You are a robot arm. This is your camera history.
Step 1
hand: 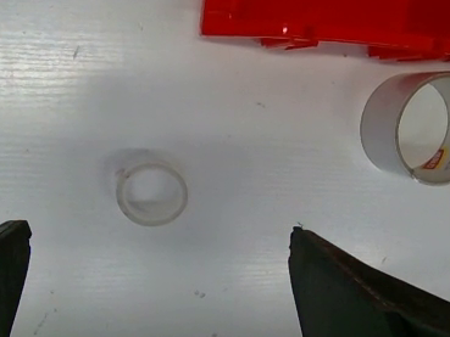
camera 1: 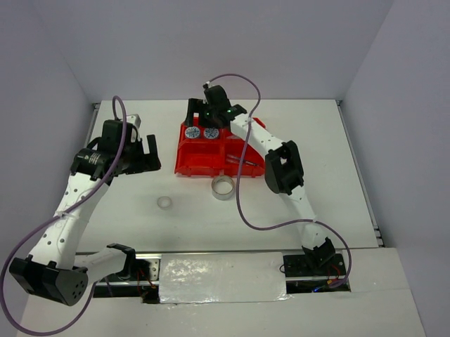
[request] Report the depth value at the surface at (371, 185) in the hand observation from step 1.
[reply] 0.412 m
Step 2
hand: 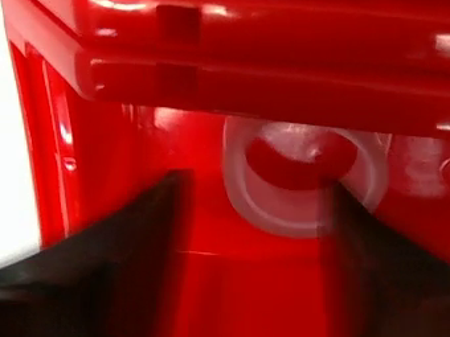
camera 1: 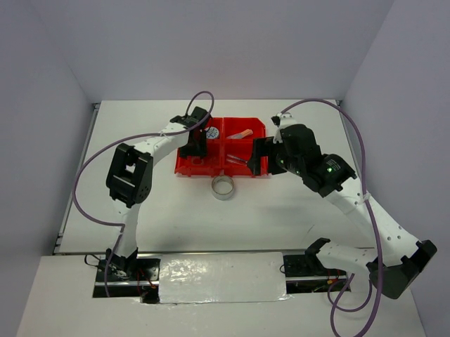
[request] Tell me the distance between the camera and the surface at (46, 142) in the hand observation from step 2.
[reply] 0.145 m
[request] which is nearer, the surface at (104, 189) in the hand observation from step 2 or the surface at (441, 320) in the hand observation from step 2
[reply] The surface at (441, 320) in the hand observation from step 2
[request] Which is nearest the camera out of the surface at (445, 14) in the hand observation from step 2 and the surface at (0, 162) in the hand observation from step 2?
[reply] The surface at (445, 14) in the hand observation from step 2
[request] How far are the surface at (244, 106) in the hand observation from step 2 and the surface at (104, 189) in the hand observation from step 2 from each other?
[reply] 0.088 m
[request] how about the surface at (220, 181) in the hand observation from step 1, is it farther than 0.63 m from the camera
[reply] No
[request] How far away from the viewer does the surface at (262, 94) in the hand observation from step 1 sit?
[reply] 0.374 m
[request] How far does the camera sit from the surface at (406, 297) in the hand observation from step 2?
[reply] 0.080 m
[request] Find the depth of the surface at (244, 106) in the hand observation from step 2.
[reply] 0.090 m
